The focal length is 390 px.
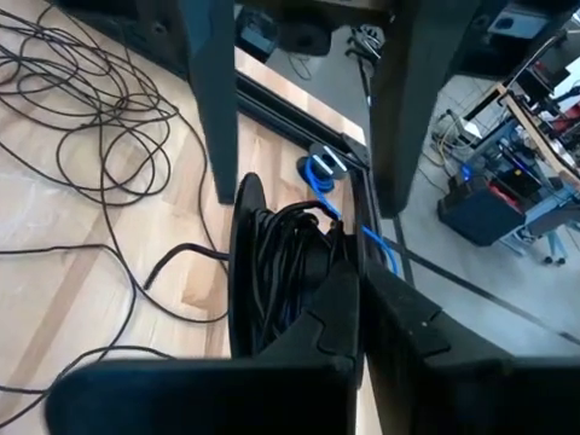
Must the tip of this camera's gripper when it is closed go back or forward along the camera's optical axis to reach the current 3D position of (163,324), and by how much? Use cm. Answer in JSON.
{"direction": "forward", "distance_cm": 21.3}

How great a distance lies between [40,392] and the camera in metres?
0.252

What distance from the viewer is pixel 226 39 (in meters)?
0.106

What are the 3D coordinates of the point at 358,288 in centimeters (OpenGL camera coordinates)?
(1.5, -1.6, -8.6)

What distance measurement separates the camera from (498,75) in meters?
0.163

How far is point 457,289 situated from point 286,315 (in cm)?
239.0

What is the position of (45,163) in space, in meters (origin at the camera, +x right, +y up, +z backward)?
(-0.208, 0.046, -0.348)

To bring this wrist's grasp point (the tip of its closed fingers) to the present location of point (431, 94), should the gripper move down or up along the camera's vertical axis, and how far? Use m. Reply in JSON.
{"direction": "up", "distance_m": 0.053}

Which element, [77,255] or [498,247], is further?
[498,247]

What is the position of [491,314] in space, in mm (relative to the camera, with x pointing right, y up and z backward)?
(1234, -596, -2301)

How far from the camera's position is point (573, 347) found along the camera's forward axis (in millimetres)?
2697

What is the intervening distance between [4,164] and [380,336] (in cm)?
35.5

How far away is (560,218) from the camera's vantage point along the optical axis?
2897 millimetres

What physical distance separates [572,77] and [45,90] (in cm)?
372.5

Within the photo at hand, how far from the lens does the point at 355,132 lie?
2.515 feet

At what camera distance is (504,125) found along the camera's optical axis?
126.52 inches

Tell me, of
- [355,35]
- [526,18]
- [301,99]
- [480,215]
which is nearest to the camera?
[526,18]

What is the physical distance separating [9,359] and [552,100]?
3722 millimetres

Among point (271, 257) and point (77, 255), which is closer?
point (271, 257)

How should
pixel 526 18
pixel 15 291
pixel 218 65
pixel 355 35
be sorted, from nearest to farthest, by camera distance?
pixel 218 65 → pixel 526 18 → pixel 15 291 → pixel 355 35

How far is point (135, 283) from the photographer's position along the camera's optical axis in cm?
32.8

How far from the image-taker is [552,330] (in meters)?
2.669

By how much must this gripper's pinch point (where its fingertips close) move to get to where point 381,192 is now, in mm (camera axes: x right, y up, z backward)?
(8, 25, -4)

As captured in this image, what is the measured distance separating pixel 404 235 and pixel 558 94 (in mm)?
1991

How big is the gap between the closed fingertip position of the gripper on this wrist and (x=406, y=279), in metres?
2.018

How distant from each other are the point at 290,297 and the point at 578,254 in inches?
196.86

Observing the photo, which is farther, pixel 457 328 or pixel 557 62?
pixel 557 62
